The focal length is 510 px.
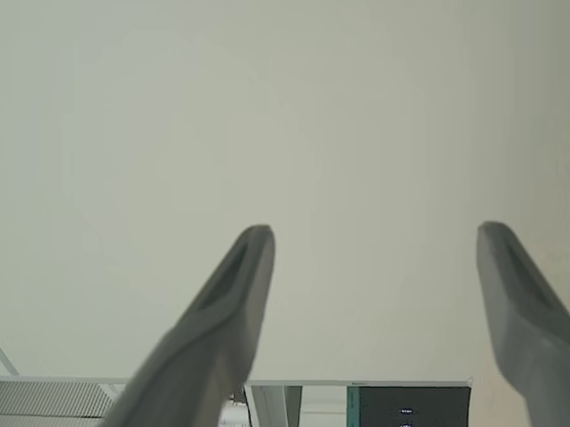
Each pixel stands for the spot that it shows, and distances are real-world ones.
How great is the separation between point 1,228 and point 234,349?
906 mm

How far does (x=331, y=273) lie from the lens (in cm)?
89.0

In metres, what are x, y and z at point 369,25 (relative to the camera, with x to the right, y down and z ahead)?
(0.104, -0.235, 0.613)

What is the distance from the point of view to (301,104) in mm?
694

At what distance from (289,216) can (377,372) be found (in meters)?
0.45

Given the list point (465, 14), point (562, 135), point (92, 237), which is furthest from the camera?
point (92, 237)

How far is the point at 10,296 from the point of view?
982mm

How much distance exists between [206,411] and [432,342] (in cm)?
98.6

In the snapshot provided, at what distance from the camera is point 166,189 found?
2.649ft

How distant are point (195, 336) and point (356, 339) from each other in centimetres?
95.9

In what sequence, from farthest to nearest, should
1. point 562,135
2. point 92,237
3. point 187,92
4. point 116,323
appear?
point 116,323, point 92,237, point 187,92, point 562,135

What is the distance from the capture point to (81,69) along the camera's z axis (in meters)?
0.70

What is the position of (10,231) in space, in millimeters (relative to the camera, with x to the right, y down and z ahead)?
(-431, 28, 884)

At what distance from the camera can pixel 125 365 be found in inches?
42.74

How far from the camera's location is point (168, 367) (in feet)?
0.25

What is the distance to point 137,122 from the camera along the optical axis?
29.21 inches

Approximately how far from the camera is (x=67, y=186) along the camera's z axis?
2.687 ft

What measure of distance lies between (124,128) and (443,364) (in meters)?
0.75

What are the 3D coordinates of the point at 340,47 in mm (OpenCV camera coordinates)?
(71, -213, 637)

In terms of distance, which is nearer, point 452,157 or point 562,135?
point 562,135

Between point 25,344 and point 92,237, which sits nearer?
point 92,237

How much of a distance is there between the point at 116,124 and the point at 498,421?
61.4cm

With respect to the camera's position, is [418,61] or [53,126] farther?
[53,126]
